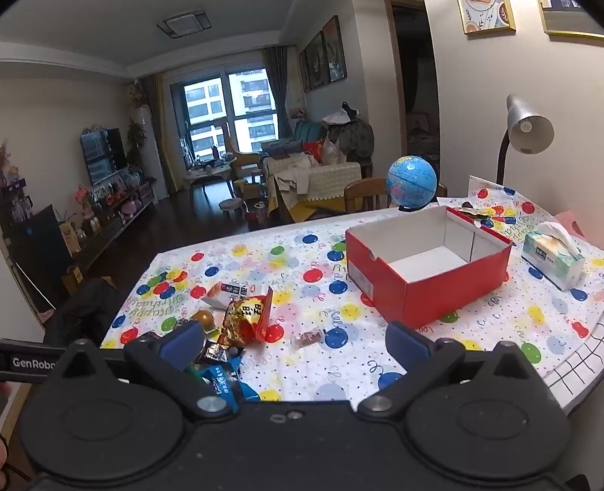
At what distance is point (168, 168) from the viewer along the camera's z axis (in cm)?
436.1

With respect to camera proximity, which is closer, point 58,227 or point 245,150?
point 58,227

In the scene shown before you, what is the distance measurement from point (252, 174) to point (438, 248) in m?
4.029

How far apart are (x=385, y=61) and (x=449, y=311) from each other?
89.28 inches

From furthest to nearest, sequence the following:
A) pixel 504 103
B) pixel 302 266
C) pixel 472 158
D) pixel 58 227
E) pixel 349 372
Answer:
pixel 58 227 → pixel 472 158 → pixel 504 103 → pixel 302 266 → pixel 349 372

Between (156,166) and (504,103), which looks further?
(156,166)

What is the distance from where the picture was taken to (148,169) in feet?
13.565

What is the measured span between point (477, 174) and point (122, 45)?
13.736 ft

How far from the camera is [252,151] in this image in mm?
4817

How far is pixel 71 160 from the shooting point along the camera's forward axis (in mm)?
2366

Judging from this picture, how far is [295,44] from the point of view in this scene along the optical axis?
3.666m

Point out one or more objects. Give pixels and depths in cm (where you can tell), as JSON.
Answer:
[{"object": "red-gold bag", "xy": [247, 315], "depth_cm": 43.6}, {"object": "tissue pack", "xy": [553, 257]}, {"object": "red box", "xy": [423, 272]}, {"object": "small wrapped candy", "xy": [308, 337], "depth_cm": 44.2}]

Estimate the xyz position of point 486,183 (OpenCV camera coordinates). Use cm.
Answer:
(63.2, -24.8, 76.0)

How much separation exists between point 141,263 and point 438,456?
2.774 meters

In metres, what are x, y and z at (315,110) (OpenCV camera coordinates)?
(0.270, -2.158, 3.729)

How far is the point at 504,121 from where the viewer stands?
785 millimetres

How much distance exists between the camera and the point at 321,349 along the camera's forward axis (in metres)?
0.429

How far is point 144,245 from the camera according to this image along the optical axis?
2766 millimetres
